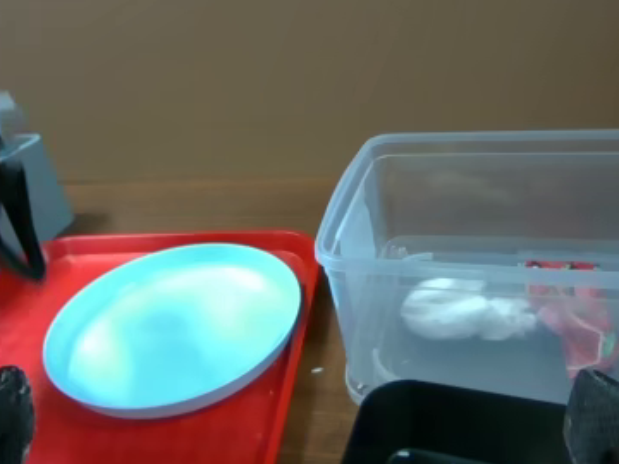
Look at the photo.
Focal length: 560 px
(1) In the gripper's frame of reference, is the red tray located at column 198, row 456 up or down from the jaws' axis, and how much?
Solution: Down 19.1 cm.
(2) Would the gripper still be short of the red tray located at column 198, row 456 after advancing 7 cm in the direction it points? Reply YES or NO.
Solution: YES.
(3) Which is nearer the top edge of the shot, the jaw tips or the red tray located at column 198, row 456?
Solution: The jaw tips.
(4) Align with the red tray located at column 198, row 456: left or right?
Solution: Left.
